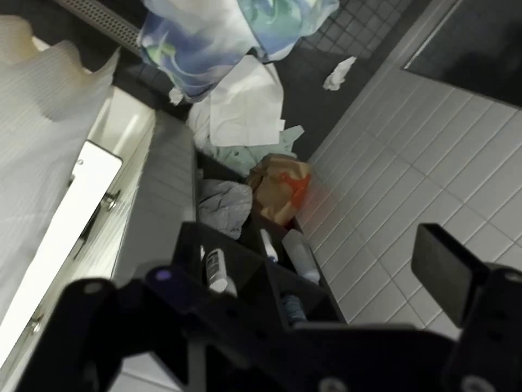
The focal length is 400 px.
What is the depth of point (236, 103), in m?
1.432
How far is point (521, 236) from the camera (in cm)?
72.7
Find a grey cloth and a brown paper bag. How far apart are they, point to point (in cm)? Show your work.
Grey cloth: at (224, 195), depth: about 115.7 cm
Brown paper bag: at (279, 176), depth: about 132.8 cm
Difference across the image: about 19.1 cm
Depth difference = 132.8 - 115.7 = 17.1 cm
Total distance = sqrt(difference across the image^2 + depth difference^2) = sqrt(19.1^2 + 17.1^2) = 25.6 cm
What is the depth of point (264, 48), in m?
0.540
